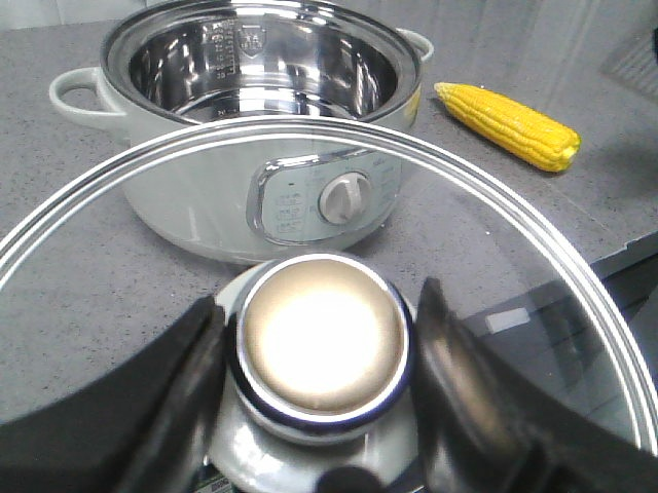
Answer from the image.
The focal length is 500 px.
[request] If the camera pans steadily, which direction, left or right, makes the corn drop out of view soonest?
[reply] Left
[request] If the robot shifts sideways to the camera's right, does it go away from or toward the corn?
[reply] Toward
